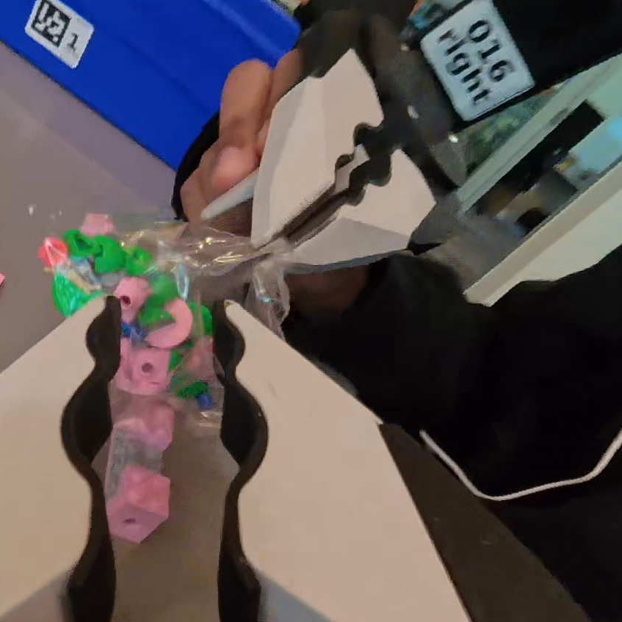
The loose pink brick at (x=139, y=502) is more remote from the camera than pixel (x=72, y=324) by 2.6 in.
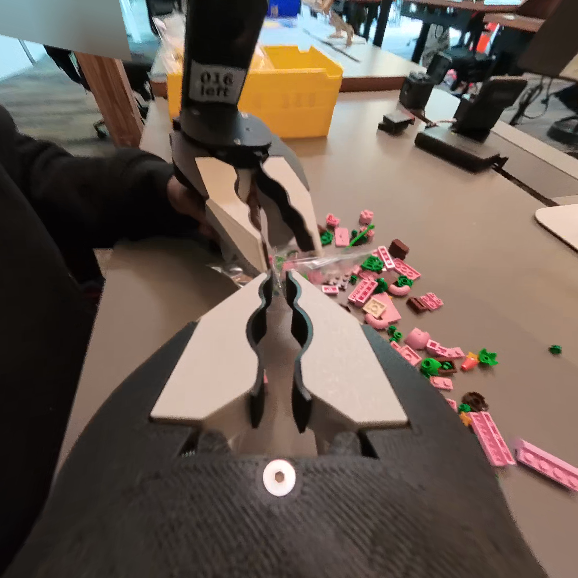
Pixel (x=360, y=63) is more remote from the camera than the yellow bin at (x=289, y=94) by 14.3 in.
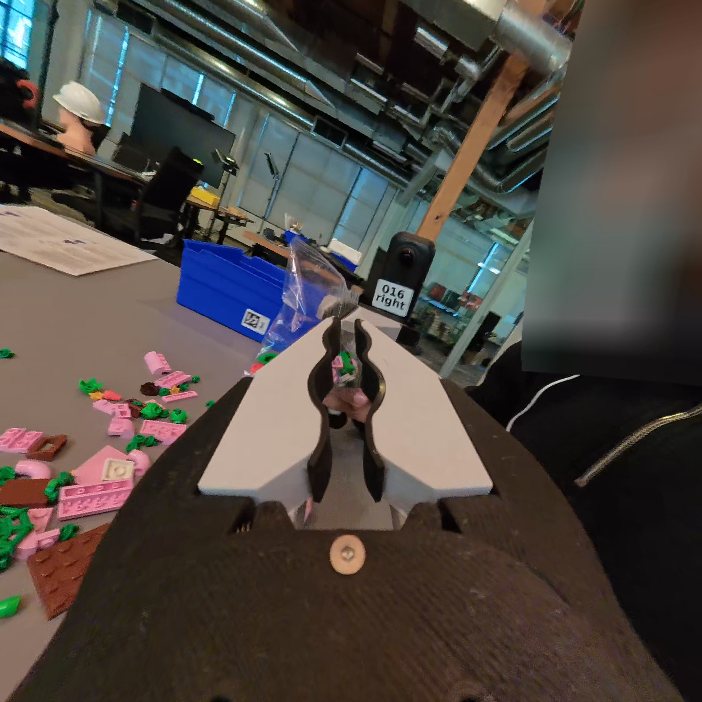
The grey table at (x=93, y=303) is more remote from the camera than pixel (x=552, y=652) by 13.1 in.
